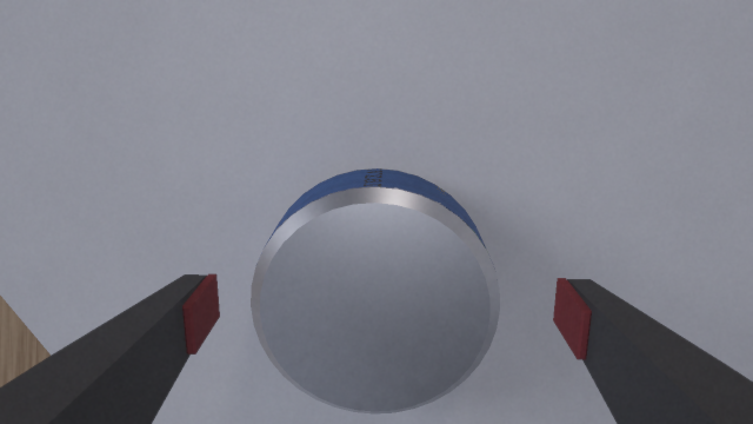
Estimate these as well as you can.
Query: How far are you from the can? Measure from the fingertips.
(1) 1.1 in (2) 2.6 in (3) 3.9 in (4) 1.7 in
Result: 4
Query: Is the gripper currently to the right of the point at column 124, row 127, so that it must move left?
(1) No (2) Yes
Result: 2
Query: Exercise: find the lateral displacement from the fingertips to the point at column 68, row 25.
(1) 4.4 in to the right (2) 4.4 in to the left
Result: 2
